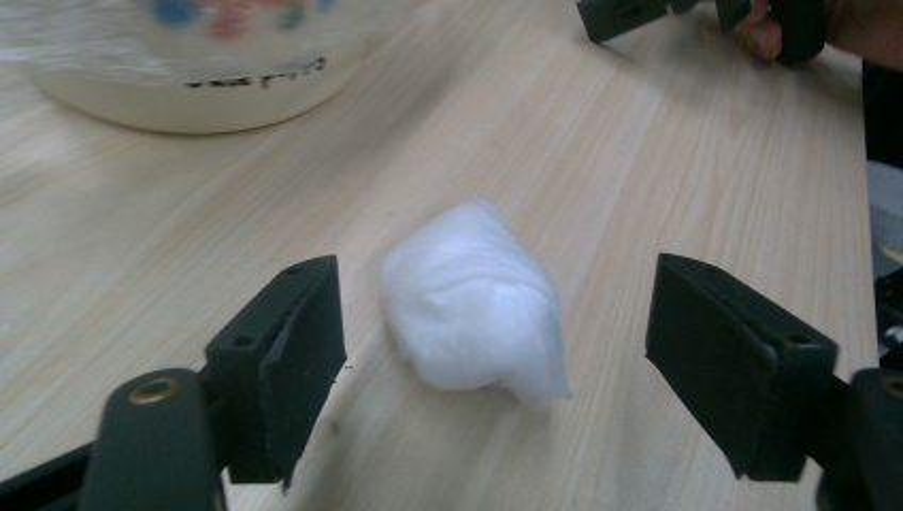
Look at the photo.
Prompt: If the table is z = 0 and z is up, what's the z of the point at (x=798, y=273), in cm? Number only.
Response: 0.0

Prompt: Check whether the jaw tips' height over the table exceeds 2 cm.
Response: yes

